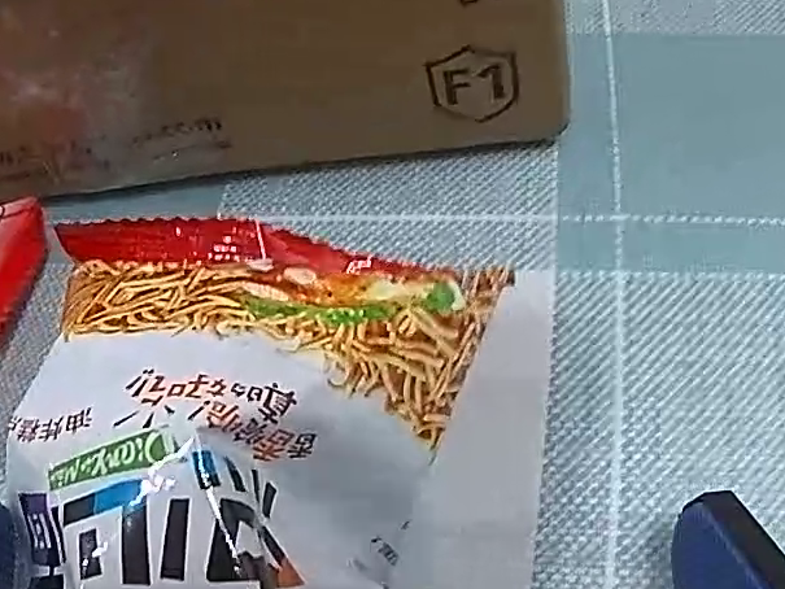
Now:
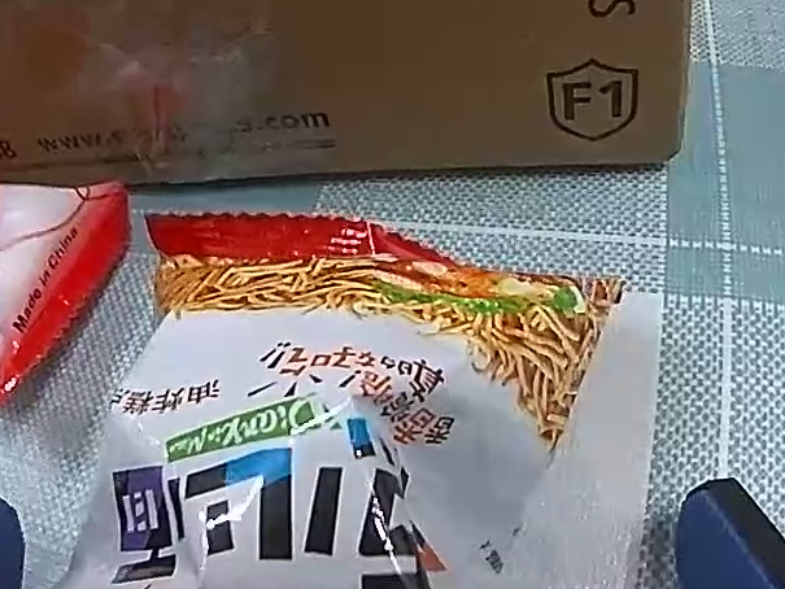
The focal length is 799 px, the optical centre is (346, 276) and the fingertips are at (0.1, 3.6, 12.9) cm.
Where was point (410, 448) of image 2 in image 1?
[274, 465]
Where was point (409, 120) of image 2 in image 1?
[297, 117]
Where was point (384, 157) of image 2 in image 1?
[278, 154]
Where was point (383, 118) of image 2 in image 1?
[271, 118]
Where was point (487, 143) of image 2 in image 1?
[374, 133]
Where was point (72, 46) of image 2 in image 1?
out of view
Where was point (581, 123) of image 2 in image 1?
[465, 107]
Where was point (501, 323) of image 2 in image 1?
[364, 333]
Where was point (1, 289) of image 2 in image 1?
out of view
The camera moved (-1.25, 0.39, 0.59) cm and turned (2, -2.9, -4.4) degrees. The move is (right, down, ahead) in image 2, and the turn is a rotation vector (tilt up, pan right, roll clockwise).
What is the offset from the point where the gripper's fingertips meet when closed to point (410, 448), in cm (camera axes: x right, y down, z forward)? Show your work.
In image 1: (274, 465)
Lens distortion: small
Corrected for the turn = (274, 465) rotated by (-2, 2.9, 4.4) degrees = (299, 489)
Disparity in x = 299 - 410 = -111 px
Pixels from centre = 299 - 346 = -47 px
Depth = (focal length * move right - pixels from centre * move ahead) / disparity = (799 * (-1.25) - (-47) * 0.59) / (-111) = (-998.75 - (-27.73)) / (-111) = -971.02 / (-111) = 8.7 cm
Right of the camera = (x - centre x) * depth / focal length = (410 - 346) * 8.7 / 799 = 0.7 cm
Down from the camera = (y - centre y) * depth / focal length = (448 - 276) * 8.7 / 799 = 1.9 cm
Offset = (right, down, depth) - fingertips = (0.7, 1.9, 8.7) - (0.1, 3.6, 12.9) = (0.6, -1.7, -4.2) cm
Between the fingers? no
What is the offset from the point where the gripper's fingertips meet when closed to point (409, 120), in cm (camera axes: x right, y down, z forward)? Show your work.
In image 1: (297, 117)
Lens distortion: small
Corrected for the turn = (297, 117) rotated by (-2, 2.9, 4.4) degrees = (349, 144)
Disparity in x = 349 - 409 = -60 px
Pixels from centre = 349 - 346 = 3 px
Depth = (focal length * move right - pixels from centre * move ahead) / disparity = (799 * (-1.25) - 3 * 0.59) / (-60) = (-998.75 - 1.77) / (-60) = -1000.52 / (-60) = 16.7 cm
Right of the camera = (x - centre x) * depth / focal length = (409 - 346) * 16.7 / 799 = 1.3 cm
Down from the camera = (y - centre y) * depth / focal length = (120 - 276) * 16.7 / 799 = -3.3 cm
Offset = (right, down, depth) - fingertips = (1.3, -3.3, 16.7) - (0.1, 3.6, 12.9) = (1.2, -6.9, 3.8) cm
Between the fingers? no
